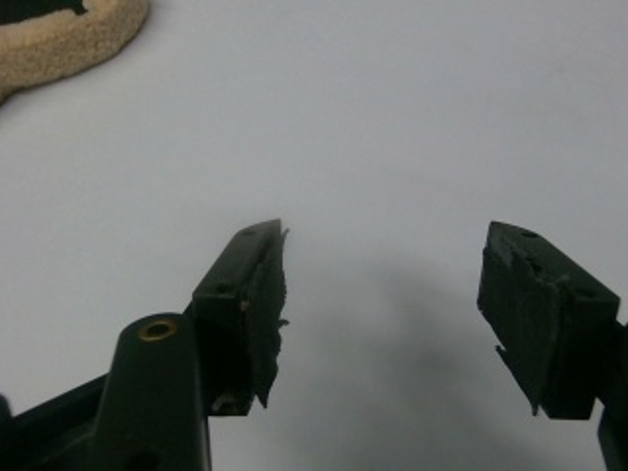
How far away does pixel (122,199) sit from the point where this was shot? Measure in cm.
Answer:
About 20.6 cm from the camera.
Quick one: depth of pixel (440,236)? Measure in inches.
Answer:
7.1 in.
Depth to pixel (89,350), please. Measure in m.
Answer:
Depth: 0.166 m.
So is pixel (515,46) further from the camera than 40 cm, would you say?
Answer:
no
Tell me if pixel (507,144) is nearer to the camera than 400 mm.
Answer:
yes
